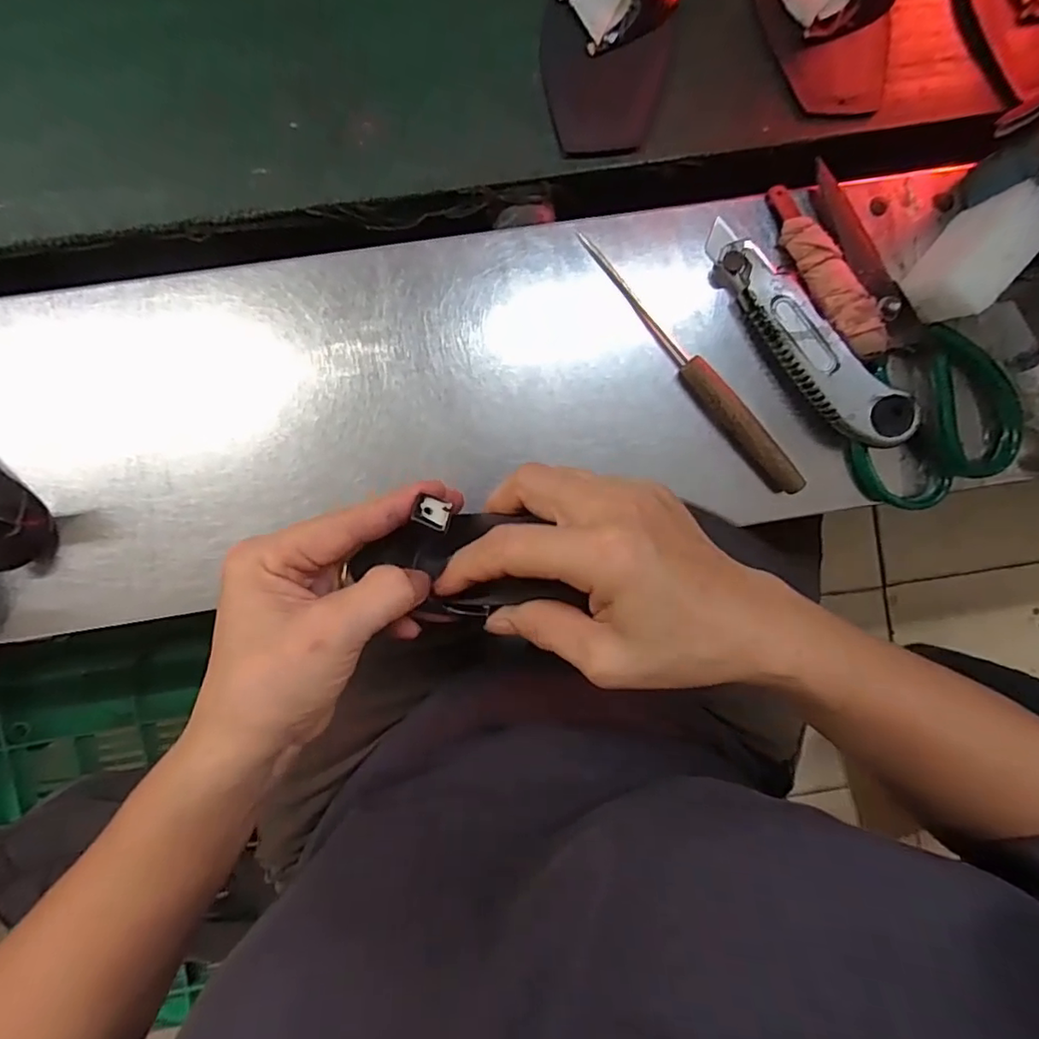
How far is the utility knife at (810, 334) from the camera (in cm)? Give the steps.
Edge pixels: (706, 238), (906, 441)
Real span parallel to the image plane ≈ 16.5 cm
Apparent span = √((906 - 706)² + (441 - 238)²) = 285 px
Focal length ≈ 580 px
Depth = focal length · real span / apparent span = 580 · 16.5 / 285 = 33.6 cm
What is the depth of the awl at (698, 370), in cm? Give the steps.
Edge pixels: (577, 236), (797, 493)
Real span parallel to the image plane ≈ 20.1 cm
Apparent span = √((797 - 577)² + (493 - 236)²) = 338 px
Depth = focal length · real span / apparent span = 580 · 20.1 / 338 = 34.5 cm
